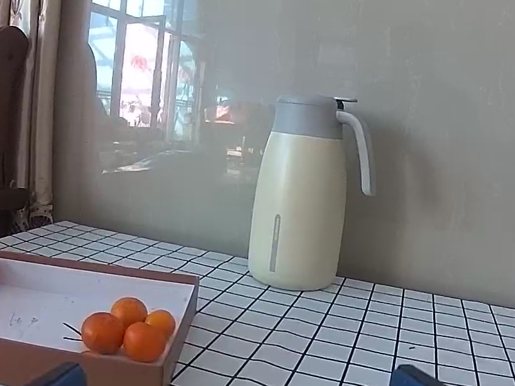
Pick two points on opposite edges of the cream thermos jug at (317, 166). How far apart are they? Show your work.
Physical span ≈ 26.6 cm
Opposite edges: (300, 289), (327, 97)
Span in the image = √((327 - 300)² + (289 - 97)²) = 194 px
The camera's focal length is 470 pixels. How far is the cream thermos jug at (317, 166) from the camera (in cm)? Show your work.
Distance = focal length · physical span / span in the image = 470 · 26.6 / 194 = 64.4 cm
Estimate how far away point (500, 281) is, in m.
0.671
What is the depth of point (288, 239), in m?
0.635
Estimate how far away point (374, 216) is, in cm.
72.8
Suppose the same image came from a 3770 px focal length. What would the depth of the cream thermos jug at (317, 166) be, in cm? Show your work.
Distance = focal length · physical span / span in the image = 3770 · 26.6 / 194 = 516.9 cm
